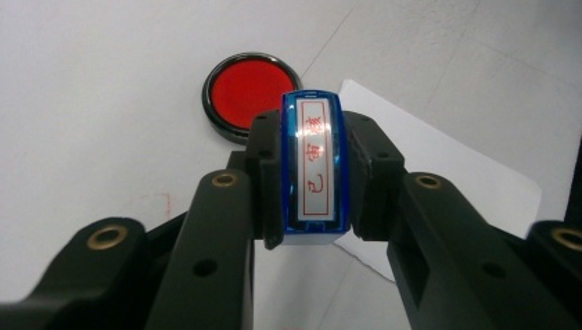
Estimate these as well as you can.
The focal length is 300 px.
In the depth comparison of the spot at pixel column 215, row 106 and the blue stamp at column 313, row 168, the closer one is the blue stamp at column 313, row 168.
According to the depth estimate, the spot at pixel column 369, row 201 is 8.9 cm from the camera.
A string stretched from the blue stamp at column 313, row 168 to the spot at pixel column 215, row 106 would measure 12.1 cm.
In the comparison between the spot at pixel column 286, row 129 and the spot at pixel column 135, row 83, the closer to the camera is the spot at pixel column 286, row 129.
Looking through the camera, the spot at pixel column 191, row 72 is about 22.2 cm away.
